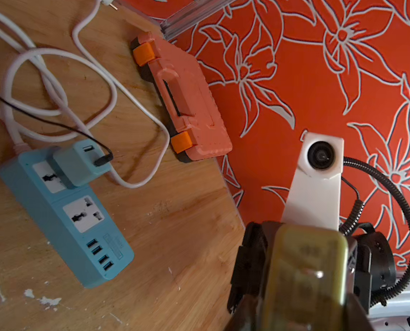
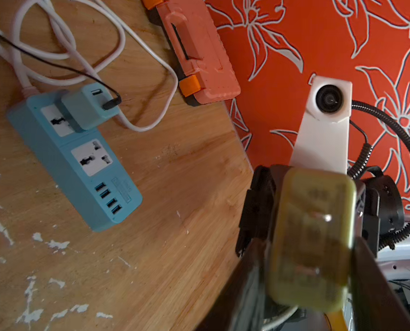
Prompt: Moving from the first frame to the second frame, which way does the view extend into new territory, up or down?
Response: Down

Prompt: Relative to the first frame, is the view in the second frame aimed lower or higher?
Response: Lower

